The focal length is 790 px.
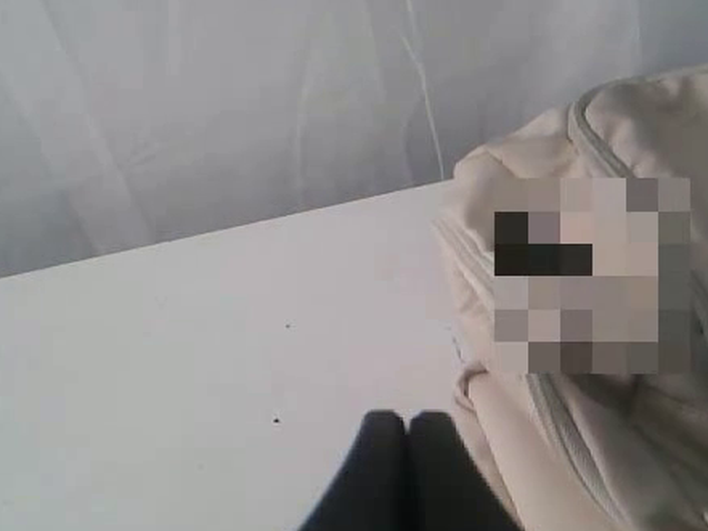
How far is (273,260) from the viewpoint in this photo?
0.703 meters

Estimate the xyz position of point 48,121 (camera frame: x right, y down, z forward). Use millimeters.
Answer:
(-287, -137, 767)

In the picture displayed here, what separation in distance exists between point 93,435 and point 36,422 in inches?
2.13

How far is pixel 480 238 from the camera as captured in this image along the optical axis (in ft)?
1.201

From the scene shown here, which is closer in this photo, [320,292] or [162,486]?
[162,486]

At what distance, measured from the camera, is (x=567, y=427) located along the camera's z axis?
0.298 m

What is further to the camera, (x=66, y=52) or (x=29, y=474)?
(x=66, y=52)

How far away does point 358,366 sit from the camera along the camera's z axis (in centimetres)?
56.0

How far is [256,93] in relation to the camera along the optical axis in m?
0.768

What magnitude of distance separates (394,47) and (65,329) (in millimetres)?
392

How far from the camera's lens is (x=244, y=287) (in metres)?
0.676

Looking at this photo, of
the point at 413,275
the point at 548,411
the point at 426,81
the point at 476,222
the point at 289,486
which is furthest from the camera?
the point at 426,81

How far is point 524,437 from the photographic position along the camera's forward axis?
1.447 feet

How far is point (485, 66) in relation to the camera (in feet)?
2.561

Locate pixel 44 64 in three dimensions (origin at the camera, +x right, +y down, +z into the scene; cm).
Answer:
(-27.9, -18.2, 73.5)

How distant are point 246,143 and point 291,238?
12.9 centimetres

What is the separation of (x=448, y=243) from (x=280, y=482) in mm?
194

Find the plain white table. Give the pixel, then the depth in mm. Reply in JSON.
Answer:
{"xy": [129, 422], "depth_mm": 559}
